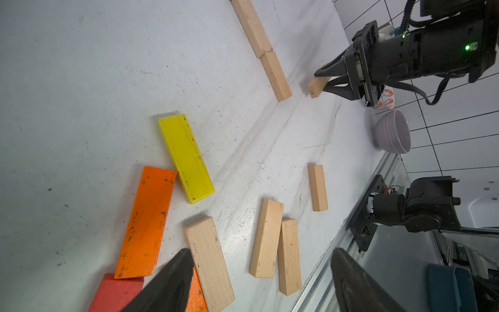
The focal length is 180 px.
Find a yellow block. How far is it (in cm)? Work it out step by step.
Location: (175, 129)
Opposite edges: (173, 162), (200, 152)
Apparent size = √((200 − 173)² + (162 − 152)²) = 29 px
Physical size ≈ 2.9 cm
Distance = focal length × physical size ÷ apparent size = 180 × 2.9 ÷ 29 = 18.0 cm
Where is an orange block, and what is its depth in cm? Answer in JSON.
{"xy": [139, 254], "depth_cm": 15.1}
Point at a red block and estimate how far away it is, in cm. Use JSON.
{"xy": [117, 291], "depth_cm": 13.9}
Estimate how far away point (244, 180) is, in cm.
23.9
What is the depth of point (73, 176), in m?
0.145
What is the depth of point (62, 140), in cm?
14.5
